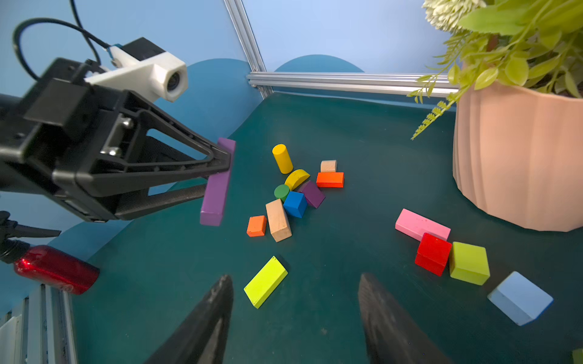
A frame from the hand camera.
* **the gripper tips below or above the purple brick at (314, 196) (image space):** below
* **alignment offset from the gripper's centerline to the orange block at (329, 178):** right by 0.07 m / down by 0.10 m
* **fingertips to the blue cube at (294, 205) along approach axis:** 0.23 m
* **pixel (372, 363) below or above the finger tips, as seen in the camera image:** below
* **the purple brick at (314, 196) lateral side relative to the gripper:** right
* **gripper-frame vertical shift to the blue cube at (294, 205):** down by 0.12 m
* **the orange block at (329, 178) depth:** 0.40 m
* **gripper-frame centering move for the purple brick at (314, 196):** right by 0.04 m / down by 0.12 m
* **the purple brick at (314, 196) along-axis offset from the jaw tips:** 0.26 m
